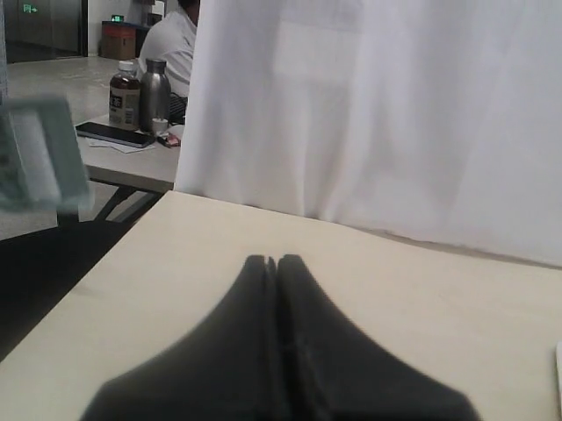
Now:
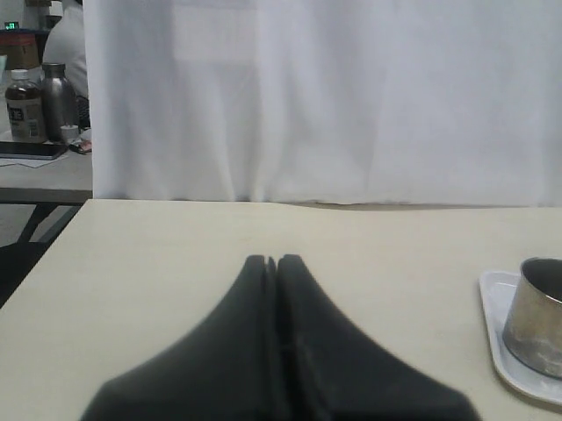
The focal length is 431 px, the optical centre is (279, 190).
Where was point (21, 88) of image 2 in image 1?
[125, 78]
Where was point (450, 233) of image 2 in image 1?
[527, 291]
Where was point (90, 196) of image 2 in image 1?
[171, 188]
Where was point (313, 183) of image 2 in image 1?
[386, 213]
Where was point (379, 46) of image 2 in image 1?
[481, 85]
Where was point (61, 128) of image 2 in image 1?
[152, 120]
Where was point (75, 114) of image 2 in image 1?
[166, 109]
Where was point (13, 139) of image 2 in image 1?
[109, 123]
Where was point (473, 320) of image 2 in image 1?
[544, 390]
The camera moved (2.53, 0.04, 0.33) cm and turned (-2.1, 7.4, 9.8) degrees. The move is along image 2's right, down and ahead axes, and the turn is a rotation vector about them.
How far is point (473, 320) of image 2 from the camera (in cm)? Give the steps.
In image 1: (544, 390)
Lens distortion: small
Corrected for the turn = (544, 390) rotated by (2.1, -7.4, -9.8) degrees = (495, 319)
Shift in x = 495 − 473 = 22 px
Pixels from centre = 495 − 279 = 216 px
Depth = (focal length × move right − pixels from centre × move ahead) / shift = (431 × 2.53 − 216 × 0.33) / 22 = (1090.43 − 71.28) / 22 = 1019.15 / 22 = 46.3 cm
